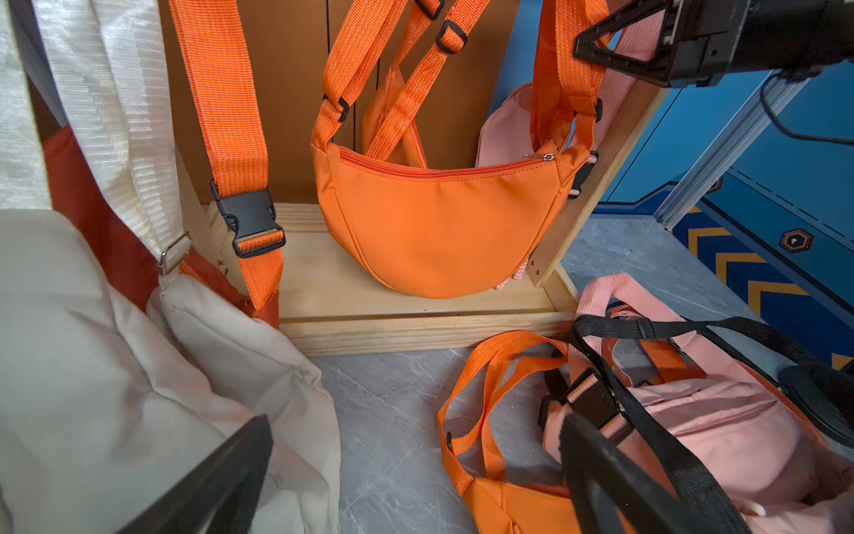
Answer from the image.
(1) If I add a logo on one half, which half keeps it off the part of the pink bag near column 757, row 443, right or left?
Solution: Left
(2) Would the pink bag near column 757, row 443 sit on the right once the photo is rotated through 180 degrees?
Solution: No
